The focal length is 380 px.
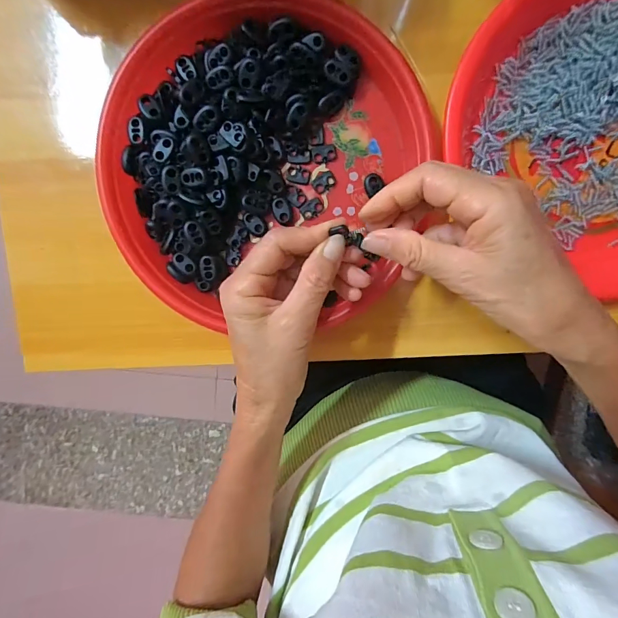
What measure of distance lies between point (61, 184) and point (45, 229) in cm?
5.0

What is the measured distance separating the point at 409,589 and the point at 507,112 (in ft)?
1.036

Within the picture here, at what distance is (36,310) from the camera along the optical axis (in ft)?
1.157

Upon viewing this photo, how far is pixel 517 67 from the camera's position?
273mm

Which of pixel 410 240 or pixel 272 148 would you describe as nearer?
pixel 410 240

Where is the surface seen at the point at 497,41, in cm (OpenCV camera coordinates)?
(13.3, -18.8, 26.3)

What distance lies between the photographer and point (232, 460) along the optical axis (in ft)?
0.857

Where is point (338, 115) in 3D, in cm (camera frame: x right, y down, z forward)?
(2.3, -14.7, 28.9)

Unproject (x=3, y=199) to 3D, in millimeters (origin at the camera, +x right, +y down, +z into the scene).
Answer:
(-252, -91, 326)

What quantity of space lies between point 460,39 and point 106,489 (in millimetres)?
1071

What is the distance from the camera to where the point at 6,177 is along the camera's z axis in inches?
12.99

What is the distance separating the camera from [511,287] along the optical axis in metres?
0.192

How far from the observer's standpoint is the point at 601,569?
0.607ft

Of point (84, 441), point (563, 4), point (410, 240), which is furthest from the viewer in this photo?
point (84, 441)

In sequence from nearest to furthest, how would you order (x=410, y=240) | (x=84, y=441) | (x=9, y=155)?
1. (x=410, y=240)
2. (x=9, y=155)
3. (x=84, y=441)

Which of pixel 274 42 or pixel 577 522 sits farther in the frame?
pixel 274 42

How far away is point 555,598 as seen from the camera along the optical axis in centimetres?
17.9

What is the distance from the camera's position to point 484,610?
0.183m

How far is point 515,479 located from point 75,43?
53.5 cm

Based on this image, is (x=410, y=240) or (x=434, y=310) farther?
(x=434, y=310)

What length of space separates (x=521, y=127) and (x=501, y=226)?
145 mm

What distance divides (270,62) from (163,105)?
0.279 feet

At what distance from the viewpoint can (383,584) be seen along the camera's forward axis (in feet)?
0.648
